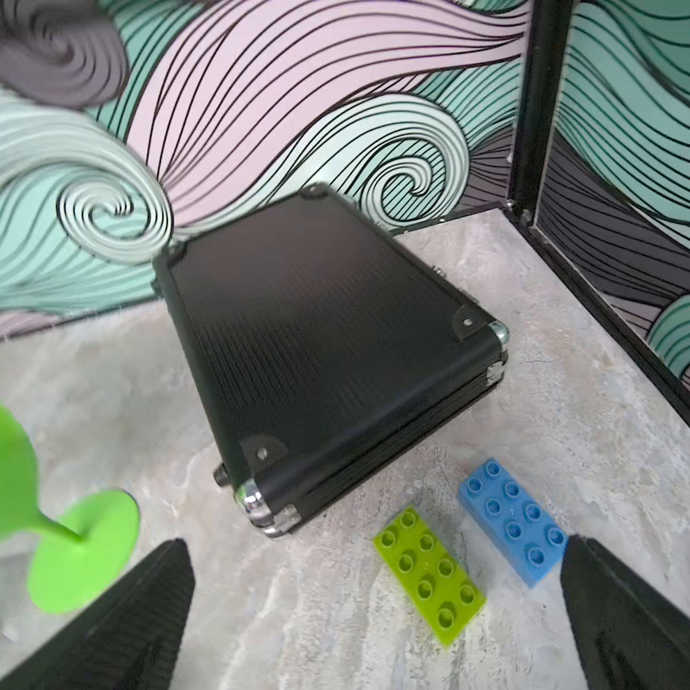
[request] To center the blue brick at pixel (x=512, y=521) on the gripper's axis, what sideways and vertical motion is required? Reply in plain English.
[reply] Move the gripper 8.7 cm right and 10.9 cm down.
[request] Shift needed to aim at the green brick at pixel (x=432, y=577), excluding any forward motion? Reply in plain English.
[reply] Roughly 3.6 cm right and 12.4 cm down.
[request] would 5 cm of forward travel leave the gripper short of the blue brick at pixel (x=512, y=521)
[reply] Yes.
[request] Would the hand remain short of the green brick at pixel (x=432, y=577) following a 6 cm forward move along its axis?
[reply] Yes.
